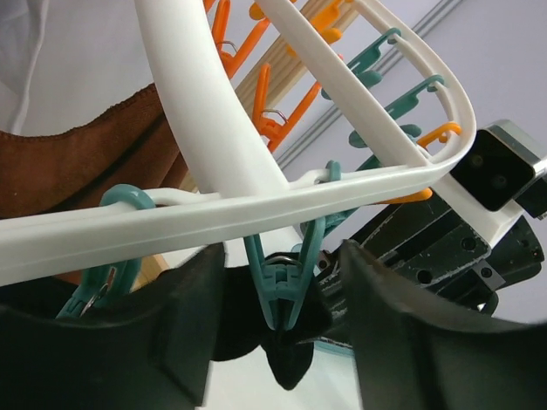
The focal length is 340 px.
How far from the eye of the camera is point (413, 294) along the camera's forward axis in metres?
0.09

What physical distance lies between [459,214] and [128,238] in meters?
0.19

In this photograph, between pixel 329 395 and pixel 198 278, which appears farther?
pixel 329 395

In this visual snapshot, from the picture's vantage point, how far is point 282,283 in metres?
0.13

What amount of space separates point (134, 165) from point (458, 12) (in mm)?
893

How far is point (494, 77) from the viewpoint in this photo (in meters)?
0.78

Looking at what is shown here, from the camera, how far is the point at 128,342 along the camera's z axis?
2.38 inches

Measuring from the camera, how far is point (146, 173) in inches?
9.81

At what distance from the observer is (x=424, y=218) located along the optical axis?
8.12 inches

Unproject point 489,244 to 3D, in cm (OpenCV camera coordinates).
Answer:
(12.6, 2.3, 19.4)

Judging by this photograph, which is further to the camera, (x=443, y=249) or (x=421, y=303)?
(x=443, y=249)

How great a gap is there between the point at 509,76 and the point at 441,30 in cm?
19.7

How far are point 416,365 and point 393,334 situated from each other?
0.01 m

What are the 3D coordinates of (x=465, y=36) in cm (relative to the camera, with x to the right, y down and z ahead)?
(46.1, -40.5, 80.1)

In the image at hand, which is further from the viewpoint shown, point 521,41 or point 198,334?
point 521,41

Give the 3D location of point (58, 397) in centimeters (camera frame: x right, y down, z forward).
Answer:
(-3.0, 2.7, 4.8)

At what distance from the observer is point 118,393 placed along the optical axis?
62 millimetres

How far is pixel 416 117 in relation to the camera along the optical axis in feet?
2.92

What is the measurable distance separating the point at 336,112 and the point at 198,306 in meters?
0.95

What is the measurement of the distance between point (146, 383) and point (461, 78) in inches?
37.46

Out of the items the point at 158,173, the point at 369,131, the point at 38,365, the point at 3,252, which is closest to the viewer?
the point at 38,365

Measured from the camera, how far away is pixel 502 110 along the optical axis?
0.77 m

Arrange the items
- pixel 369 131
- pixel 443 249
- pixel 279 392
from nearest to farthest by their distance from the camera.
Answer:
1. pixel 369 131
2. pixel 443 249
3. pixel 279 392
